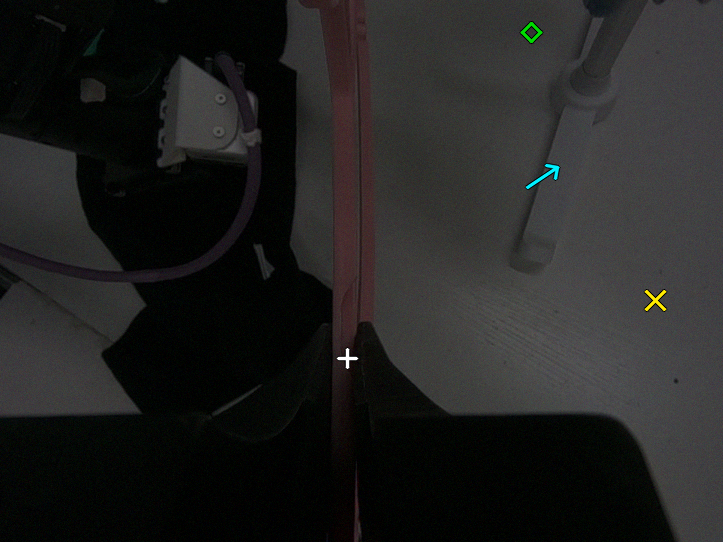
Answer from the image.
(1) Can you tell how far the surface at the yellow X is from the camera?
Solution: About 0.383m
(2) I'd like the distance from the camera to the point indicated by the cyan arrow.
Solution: About 0.407m
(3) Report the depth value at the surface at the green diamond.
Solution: About 0.470m
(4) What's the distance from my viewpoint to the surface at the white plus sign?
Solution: About 0.112m
